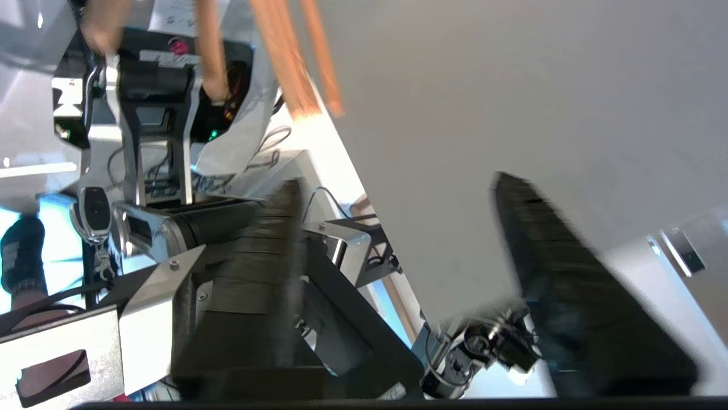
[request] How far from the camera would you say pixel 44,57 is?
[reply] That's 56.1 centimetres.
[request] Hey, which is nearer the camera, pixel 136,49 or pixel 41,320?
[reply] Should be pixel 41,320.
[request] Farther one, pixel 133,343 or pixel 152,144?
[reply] Looks like pixel 152,144.
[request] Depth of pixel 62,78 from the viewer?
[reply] I'd estimate 58.9 centimetres.
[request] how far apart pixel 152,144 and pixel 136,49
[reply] 16.4 centimetres
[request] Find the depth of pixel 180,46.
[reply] Around 60.3 centimetres.
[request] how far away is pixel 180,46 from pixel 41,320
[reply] They're about 45.5 centimetres apart.
